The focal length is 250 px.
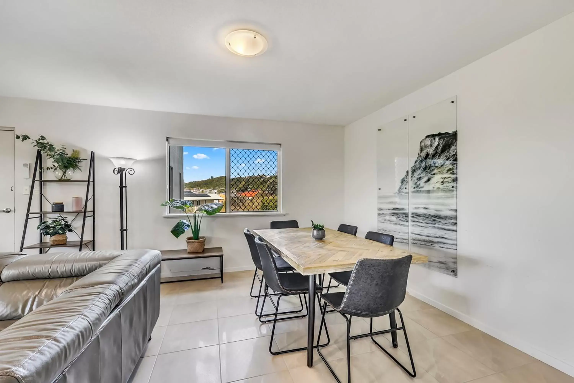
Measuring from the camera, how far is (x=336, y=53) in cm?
210

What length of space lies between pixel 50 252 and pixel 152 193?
129cm

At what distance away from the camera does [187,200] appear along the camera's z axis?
12.4ft

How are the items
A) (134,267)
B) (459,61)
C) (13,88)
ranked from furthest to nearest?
1. (13,88)
2. (459,61)
3. (134,267)

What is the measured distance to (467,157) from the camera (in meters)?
2.34

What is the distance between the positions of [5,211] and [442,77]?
5.39 m

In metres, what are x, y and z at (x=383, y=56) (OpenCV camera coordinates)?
(0.85, -1.18, 2.15)

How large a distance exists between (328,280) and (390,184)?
1.62 meters

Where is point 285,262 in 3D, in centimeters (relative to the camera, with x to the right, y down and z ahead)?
(-2, 79, 275)

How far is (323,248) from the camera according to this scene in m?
2.06

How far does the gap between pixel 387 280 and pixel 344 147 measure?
3.24 m

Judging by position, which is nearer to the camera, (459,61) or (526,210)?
(526,210)

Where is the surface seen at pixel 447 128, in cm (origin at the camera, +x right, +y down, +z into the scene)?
(164, -64, 251)

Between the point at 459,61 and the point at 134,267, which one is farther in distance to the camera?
the point at 459,61

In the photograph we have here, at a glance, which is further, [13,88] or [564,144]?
[13,88]

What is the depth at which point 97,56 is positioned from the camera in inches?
84.3

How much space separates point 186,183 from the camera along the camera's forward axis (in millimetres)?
3791

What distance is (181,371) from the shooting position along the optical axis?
66.9 inches

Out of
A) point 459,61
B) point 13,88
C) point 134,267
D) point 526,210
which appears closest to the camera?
point 134,267

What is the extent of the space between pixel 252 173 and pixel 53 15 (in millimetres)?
2754

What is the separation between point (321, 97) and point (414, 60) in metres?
1.12

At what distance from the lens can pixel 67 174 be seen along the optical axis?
324 cm

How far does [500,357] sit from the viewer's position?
185 cm
